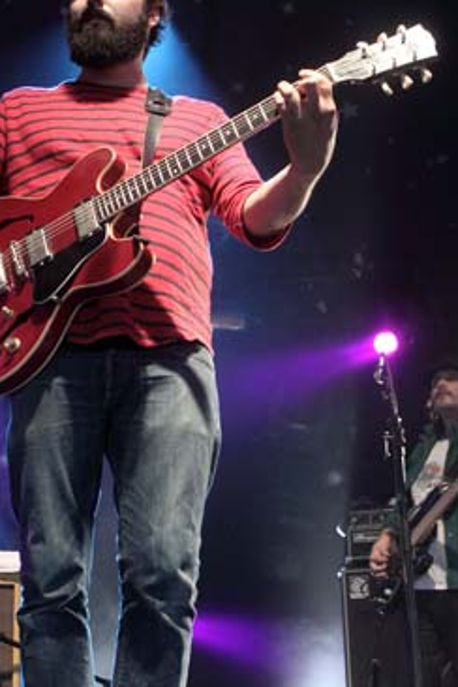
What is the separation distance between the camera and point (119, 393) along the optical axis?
2.73m

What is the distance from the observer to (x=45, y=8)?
9.26 metres

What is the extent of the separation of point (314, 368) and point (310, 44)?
246 centimetres

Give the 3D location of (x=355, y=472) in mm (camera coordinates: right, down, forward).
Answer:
(944, 960, 9567)

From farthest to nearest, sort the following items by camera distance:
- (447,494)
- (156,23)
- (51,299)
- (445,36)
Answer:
(445,36)
(447,494)
(156,23)
(51,299)

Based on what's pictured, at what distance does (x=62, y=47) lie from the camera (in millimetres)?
9414

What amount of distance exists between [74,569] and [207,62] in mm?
7267

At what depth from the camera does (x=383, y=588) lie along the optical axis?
656 centimetres

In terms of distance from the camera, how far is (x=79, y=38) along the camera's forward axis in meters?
3.11

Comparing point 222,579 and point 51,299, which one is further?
point 222,579

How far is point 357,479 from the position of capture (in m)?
9.50

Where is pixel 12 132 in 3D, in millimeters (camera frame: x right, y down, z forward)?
(-525, -511, 3065)

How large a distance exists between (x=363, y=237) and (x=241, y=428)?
72.0 inches

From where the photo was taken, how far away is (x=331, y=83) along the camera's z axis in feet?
9.36

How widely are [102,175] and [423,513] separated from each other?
4.02m

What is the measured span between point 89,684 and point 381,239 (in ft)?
25.5

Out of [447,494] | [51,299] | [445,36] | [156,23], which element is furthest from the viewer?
[445,36]

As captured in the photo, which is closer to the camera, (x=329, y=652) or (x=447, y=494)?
(x=447, y=494)

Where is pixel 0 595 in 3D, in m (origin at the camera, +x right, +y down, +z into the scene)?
(-0.87, 0.97, 4.85)

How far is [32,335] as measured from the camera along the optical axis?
2.74 metres

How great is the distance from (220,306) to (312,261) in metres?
0.84

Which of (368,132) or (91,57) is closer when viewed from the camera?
(91,57)

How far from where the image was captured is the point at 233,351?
32.9 feet
